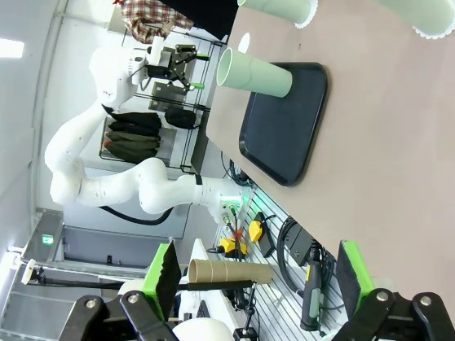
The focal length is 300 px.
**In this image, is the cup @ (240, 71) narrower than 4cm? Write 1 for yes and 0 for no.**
0

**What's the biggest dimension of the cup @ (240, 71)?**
Approximately 17.3cm.

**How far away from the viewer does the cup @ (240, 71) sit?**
Approximately 58.8cm.

